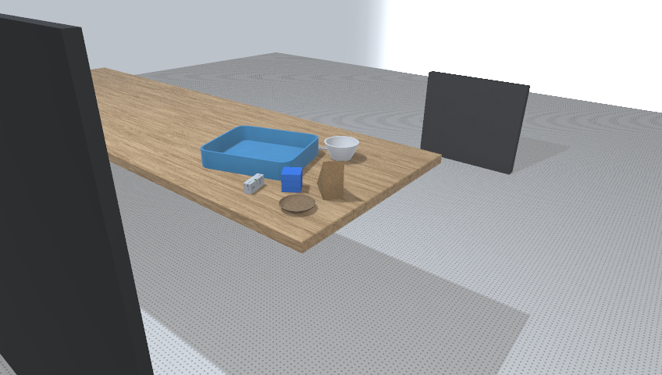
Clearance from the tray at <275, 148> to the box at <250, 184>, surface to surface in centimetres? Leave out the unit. 3.3
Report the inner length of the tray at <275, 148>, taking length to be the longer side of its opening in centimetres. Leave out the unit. 26.1
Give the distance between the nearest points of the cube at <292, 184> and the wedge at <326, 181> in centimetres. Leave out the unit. 3.7
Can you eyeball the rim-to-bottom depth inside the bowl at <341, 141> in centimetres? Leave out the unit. 4.6
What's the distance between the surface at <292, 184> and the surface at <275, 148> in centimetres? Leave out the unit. 29.9
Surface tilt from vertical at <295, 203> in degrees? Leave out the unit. 88
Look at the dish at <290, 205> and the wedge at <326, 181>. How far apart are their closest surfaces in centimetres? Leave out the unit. 2.9
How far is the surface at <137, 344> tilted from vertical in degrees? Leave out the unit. 0
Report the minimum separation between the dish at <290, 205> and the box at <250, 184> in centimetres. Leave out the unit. 8.8
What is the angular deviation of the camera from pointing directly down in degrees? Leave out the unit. 65
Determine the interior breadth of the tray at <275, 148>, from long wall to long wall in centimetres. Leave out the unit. 22.6
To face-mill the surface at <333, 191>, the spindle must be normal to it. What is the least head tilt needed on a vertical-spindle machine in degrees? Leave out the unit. 90
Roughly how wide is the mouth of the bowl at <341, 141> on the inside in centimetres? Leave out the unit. 9.0
